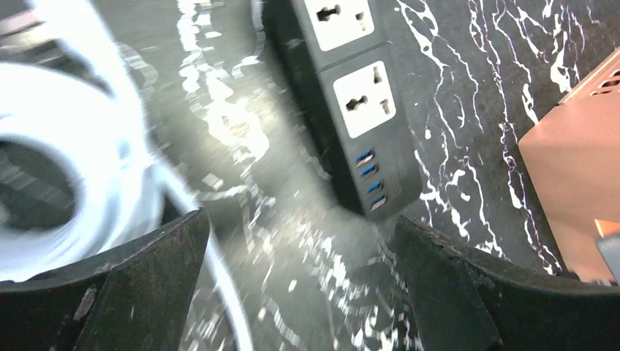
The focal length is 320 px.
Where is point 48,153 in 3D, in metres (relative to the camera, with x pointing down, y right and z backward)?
(-0.013, -0.131, -0.160)

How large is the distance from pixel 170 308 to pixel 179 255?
18 millimetres

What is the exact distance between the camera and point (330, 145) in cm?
19.6

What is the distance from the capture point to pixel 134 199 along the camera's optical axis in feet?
0.465

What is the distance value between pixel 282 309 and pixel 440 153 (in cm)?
17.2

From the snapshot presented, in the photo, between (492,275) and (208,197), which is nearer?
(492,275)

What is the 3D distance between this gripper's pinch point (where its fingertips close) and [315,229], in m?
0.074

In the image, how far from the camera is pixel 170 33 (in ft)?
0.579

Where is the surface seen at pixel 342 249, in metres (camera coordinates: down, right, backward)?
(0.052, 0.028, -0.230)

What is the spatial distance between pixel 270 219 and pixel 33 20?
0.162 meters

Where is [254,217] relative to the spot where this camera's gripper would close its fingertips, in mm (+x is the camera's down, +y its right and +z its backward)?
(7, -29, -54)

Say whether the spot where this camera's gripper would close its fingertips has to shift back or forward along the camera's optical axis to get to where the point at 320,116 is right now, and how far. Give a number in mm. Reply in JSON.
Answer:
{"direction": "forward", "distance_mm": 39}

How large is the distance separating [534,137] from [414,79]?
136 millimetres

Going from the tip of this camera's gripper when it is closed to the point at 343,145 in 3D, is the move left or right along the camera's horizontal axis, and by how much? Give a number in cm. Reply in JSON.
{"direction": "right", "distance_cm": 2.5}

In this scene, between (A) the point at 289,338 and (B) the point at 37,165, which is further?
(A) the point at 289,338

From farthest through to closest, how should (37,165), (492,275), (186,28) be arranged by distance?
1. (186,28)
2. (37,165)
3. (492,275)

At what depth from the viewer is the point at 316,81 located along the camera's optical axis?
0.172m

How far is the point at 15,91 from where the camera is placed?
0.119 meters

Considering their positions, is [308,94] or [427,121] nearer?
[308,94]

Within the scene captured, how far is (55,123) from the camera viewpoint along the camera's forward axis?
0.126 metres

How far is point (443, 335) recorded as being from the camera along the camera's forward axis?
0.317 ft

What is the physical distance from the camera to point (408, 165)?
20.5cm

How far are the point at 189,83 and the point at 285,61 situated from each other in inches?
2.41

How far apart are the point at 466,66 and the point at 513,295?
0.245 m

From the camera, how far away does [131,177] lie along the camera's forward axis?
0.462ft

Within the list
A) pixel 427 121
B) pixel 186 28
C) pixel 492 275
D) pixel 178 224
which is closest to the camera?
pixel 492 275

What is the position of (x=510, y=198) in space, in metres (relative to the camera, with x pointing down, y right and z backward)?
(0.019, 0.194, -0.294)
